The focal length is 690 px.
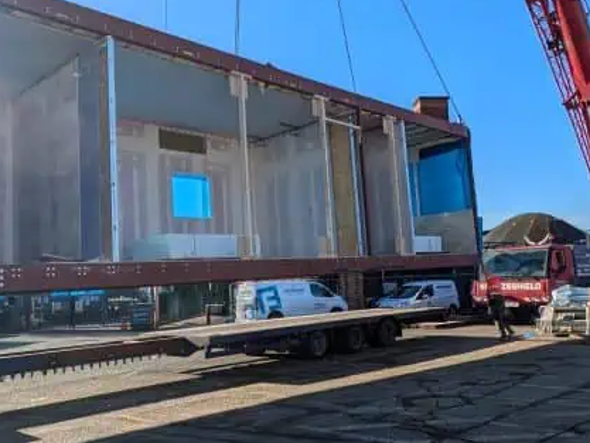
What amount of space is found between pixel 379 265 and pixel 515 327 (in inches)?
346

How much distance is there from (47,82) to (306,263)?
4560mm

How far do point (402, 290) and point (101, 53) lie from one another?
1673 centimetres

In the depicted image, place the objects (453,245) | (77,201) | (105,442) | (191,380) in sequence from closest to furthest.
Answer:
1. (105,442)
2. (77,201)
3. (191,380)
4. (453,245)

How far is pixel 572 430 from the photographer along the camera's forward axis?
6.64 m

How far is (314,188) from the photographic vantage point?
502 inches

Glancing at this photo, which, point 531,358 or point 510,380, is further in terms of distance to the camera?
point 531,358

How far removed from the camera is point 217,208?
542 inches

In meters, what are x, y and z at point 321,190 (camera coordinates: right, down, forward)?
(0.51, -0.57, 12.57)

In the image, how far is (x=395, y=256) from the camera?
1210 cm

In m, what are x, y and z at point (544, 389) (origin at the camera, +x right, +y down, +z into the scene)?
(3.26, 2.19, 9.00)

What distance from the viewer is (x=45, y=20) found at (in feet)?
24.5

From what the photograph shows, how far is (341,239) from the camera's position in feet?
38.1

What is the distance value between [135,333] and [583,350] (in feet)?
47.8

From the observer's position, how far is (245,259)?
9412 mm

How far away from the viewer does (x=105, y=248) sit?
791cm

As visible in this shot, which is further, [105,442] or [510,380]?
[510,380]

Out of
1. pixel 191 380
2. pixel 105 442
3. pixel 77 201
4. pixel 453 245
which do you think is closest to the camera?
pixel 105 442

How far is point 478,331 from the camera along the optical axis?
18.4m

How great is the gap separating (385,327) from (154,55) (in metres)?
8.25

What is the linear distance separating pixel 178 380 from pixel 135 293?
789 inches

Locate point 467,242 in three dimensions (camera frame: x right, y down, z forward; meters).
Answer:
(3.40, 0.41, 13.51)

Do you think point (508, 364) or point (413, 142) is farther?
point (413, 142)
